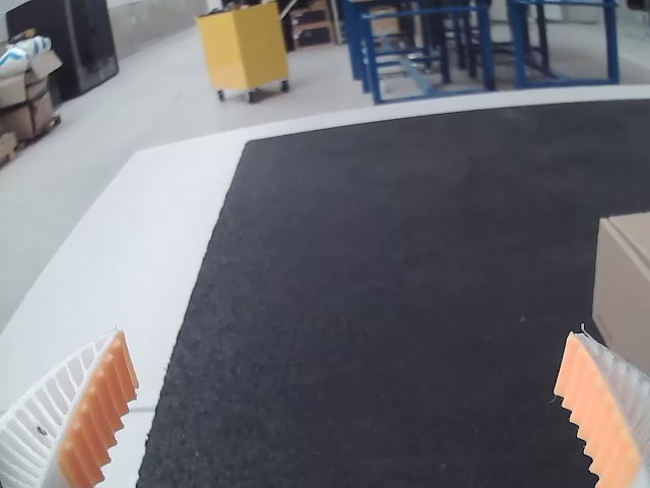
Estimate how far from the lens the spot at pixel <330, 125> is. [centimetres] 100.2
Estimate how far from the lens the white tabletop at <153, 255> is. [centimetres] 62.9
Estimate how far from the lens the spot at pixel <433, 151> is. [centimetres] 79.7
